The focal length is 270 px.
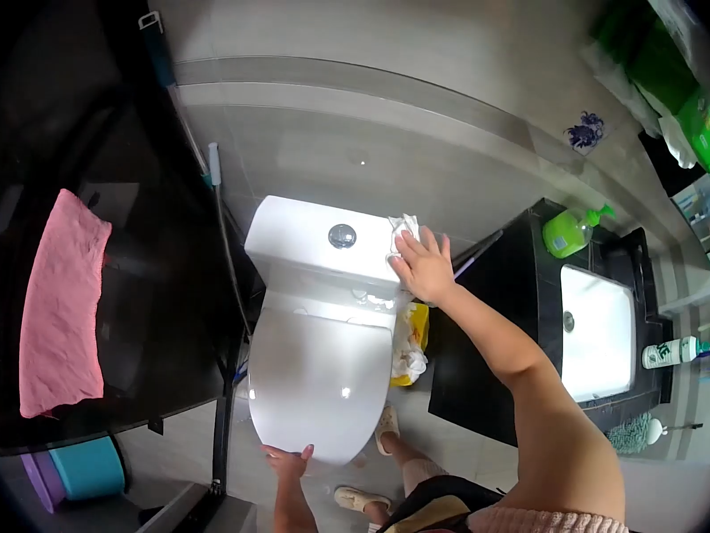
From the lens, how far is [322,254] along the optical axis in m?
0.551

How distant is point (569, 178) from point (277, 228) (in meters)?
0.604

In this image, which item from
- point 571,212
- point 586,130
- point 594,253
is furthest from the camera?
point 594,253

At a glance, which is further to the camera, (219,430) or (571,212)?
(219,430)

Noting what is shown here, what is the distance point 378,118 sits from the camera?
1.181 feet

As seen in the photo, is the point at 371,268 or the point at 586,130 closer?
the point at 586,130

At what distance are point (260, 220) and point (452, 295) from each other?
407mm

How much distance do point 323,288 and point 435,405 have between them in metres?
0.539

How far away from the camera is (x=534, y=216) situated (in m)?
0.483

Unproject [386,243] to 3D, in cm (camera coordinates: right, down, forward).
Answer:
(6.4, -4.7, 55.2)

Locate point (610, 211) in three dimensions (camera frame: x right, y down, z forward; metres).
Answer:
(0.465, -0.106, 0.326)

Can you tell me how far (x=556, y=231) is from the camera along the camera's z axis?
434 mm

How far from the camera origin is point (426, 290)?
0.479 m

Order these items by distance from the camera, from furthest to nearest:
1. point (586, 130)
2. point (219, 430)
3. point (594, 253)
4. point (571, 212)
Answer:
point (219, 430) → point (594, 253) → point (571, 212) → point (586, 130)

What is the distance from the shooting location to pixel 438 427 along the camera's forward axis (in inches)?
41.41

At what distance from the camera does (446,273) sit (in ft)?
1.600

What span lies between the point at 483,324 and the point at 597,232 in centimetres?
42.7

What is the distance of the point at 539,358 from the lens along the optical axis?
0.321m

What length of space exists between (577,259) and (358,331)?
612 mm

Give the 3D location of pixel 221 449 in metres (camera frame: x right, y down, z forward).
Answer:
(-0.608, 0.806, 0.911)

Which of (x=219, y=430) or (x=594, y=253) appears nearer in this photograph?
(x=594, y=253)

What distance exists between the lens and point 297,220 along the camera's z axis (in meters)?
0.553

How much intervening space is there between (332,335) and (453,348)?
0.388 meters
